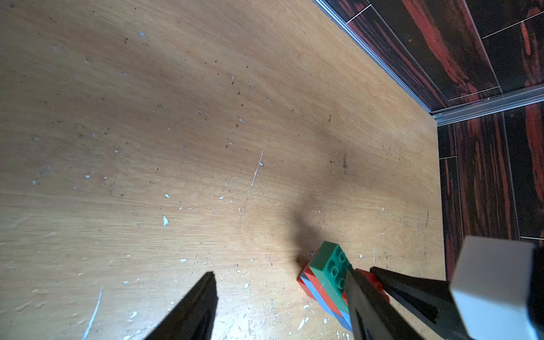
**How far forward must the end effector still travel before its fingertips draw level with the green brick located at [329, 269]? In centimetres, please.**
5.9 centimetres.

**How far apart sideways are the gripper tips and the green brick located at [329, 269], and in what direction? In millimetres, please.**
Right by 48 millimetres.

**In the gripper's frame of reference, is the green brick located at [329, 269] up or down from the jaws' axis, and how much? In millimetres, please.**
Down by 69 millimetres.

